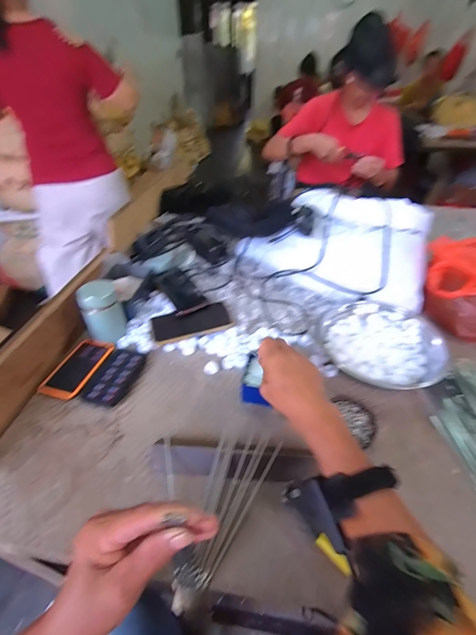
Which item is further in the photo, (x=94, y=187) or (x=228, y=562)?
(x=94, y=187)

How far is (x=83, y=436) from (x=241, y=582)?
0.964 feet

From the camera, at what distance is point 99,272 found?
67.8 centimetres

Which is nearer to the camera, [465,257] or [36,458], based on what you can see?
[36,458]

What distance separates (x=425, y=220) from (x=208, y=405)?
651 millimetres

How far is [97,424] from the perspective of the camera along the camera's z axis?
0.484m

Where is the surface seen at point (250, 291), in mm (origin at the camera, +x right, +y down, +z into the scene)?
(29, -61, 728)

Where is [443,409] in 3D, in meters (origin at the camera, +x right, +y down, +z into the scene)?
(0.343, 0.153, 0.513)

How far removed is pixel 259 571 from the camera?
34.7 cm

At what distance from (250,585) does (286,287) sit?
0.548 metres

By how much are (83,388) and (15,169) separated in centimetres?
180.8

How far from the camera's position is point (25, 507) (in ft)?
1.283

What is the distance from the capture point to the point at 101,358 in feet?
1.898

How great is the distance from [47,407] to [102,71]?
1.242 m

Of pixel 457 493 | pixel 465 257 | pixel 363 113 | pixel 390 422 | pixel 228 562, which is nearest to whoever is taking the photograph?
pixel 228 562

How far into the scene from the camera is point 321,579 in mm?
341

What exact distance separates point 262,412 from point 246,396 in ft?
0.122

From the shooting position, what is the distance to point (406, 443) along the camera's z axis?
0.462 metres

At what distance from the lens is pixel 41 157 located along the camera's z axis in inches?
48.47

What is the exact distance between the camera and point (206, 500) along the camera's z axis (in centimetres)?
38.9

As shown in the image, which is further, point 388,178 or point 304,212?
point 388,178

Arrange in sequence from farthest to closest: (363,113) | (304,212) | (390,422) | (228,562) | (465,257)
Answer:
1. (363,113)
2. (304,212)
3. (465,257)
4. (390,422)
5. (228,562)

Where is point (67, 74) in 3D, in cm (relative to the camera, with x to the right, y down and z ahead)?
(-61.7, -87.8, 111.0)
